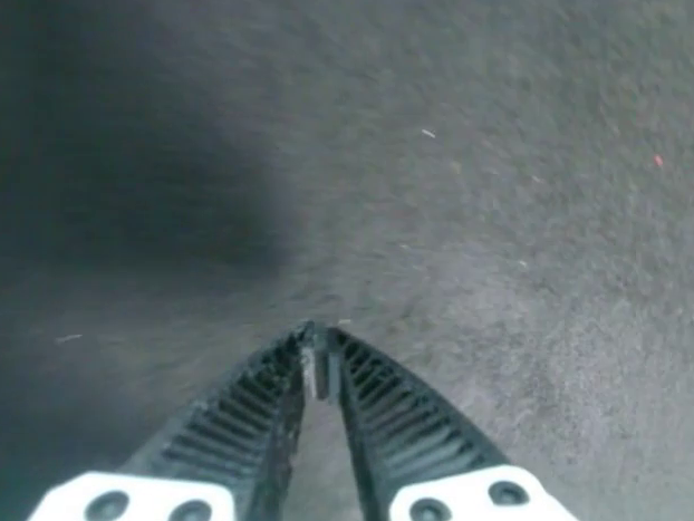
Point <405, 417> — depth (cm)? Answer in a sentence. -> Looking through the camera, point <405, 417> is about 9.5 cm away.
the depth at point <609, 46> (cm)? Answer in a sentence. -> The camera depth at point <609, 46> is 15.1 cm.
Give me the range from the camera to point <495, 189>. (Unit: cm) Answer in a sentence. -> From the lens, point <495, 189> is about 15.4 cm away.
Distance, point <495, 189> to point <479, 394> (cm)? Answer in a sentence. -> The vector from point <495, 189> to point <479, 394> has a length of 6.6 cm.
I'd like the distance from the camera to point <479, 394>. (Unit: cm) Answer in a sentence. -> The camera is separated from point <479, 394> by 16.3 cm.
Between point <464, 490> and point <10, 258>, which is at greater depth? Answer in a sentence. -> Of point <464, 490> and point <10, 258>, the one sitting further away is point <10, 258>.
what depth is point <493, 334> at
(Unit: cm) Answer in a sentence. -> Point <493, 334> sits 16.0 cm from the camera.
